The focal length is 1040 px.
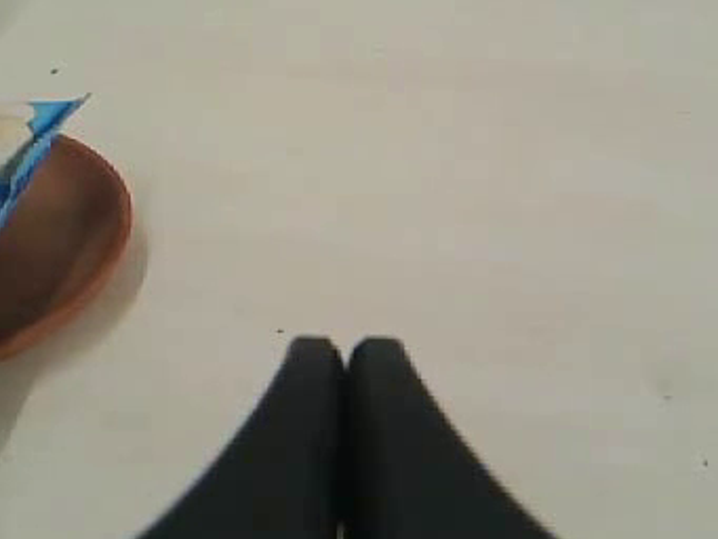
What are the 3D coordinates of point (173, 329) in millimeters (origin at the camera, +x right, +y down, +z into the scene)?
(-68, 22, 382)

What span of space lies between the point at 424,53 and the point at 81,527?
1.069ft

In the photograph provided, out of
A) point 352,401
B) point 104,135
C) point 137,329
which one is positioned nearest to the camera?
point 352,401

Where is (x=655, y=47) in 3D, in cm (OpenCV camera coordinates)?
(16.6, -12.4, 57.9)

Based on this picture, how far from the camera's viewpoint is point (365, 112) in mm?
502

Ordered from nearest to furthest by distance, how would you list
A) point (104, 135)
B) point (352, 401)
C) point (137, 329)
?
1. point (352, 401)
2. point (137, 329)
3. point (104, 135)

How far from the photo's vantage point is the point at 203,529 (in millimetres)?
78

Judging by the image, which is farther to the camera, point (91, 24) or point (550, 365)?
point (91, 24)

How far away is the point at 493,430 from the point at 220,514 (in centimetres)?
28.6

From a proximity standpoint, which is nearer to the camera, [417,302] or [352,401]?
[352,401]

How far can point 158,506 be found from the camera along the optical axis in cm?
32.5

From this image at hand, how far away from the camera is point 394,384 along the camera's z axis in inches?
4.16

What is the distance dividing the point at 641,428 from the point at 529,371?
41mm

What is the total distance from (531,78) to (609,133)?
5.7 cm

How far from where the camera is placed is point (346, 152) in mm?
476

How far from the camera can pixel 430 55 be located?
551mm

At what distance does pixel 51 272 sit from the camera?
391mm

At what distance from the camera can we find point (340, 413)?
0.099 metres

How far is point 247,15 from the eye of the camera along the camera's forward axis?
0.571 meters

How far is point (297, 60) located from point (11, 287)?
21.5 centimetres

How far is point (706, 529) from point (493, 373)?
0.083 metres

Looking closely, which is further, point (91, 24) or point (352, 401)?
point (91, 24)

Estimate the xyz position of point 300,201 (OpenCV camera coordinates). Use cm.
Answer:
(-2.5, -2.9, 44.5)
